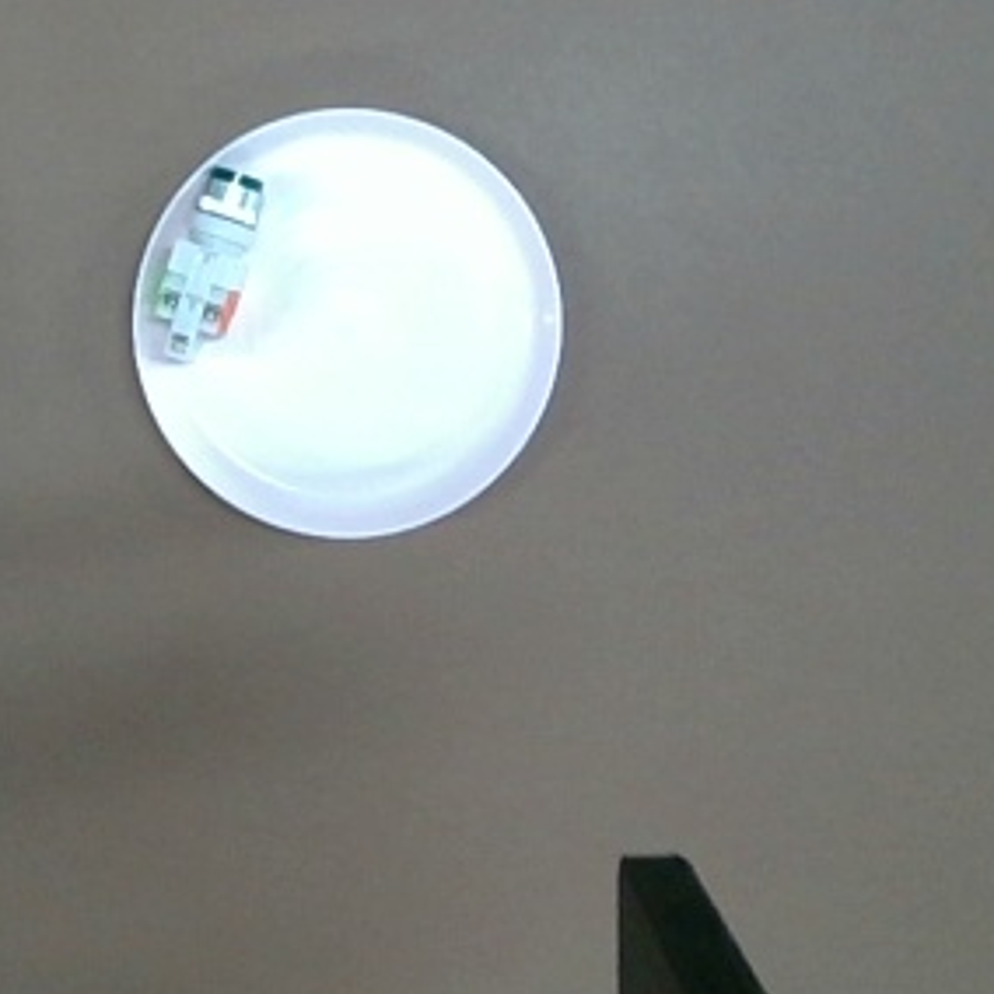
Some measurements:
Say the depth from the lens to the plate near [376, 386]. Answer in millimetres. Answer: about 600 mm
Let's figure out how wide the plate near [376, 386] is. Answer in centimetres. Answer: about 18.5 cm
